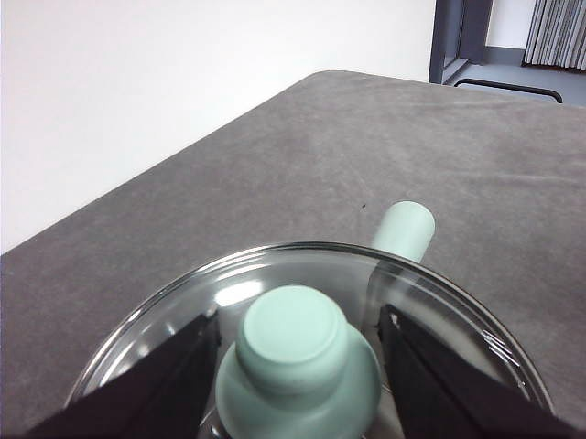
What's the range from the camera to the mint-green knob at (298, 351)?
approximately 4.2 in

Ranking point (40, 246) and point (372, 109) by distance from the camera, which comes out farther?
point (372, 109)

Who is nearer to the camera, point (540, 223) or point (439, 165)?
point (540, 223)

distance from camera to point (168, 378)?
approximately 3.3 in

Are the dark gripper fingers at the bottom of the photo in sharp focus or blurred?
They are blurred.

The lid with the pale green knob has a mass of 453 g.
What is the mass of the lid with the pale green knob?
453 g

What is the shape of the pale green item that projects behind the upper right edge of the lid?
Roughly cylindrical

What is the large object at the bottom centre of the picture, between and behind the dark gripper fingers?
It is a round transparent lid with a pale green knob.

